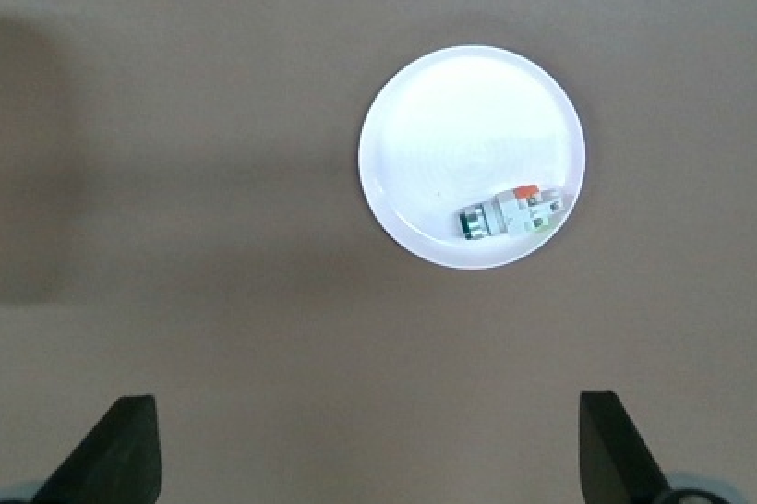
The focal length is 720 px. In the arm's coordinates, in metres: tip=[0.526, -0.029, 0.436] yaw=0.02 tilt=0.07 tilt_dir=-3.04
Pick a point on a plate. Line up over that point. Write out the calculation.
Plate: at (471, 124)
Going straight down, the gripper lands at: (433, 154)
Offset right in the image: about 0.033 m
Offset up in the image: about 0.025 m
Image right, in the arm's axes = (cos(yaw), sin(yaw)) = (cos(0.02), sin(0.02)) = (1.000, 0.020)
Image up, in the arm's axes = (-sin(yaw), cos(yaw)) = (-0.020, 1.000)
Move = offset right * image right + offset up * image up = 0.033 * (1.000, 0.020) + 0.025 * (-0.020, 1.000) = (0.033, 0.026) m
Goal = tip + move = (0.526, -0.029) + (0.033, 0.026) = (0.559, -0.003) m
Length of the move = sqrt(0.033^2 + 0.026^2) = 0.042 m
Lined up before the move (within 0.02 m)? 0.042 >= 0.02, so no
